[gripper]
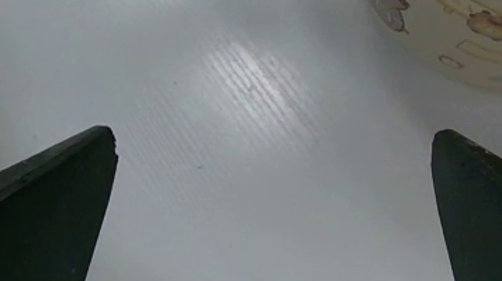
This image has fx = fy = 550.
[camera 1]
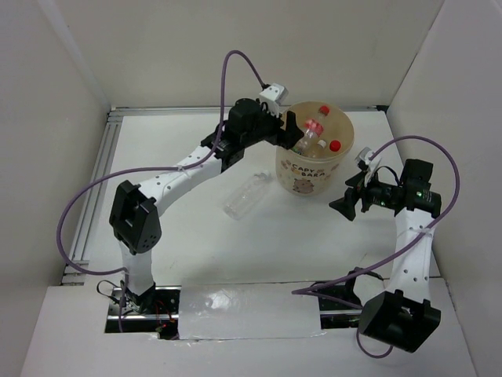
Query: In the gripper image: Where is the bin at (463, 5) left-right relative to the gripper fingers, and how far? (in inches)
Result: Right: 3.1 in
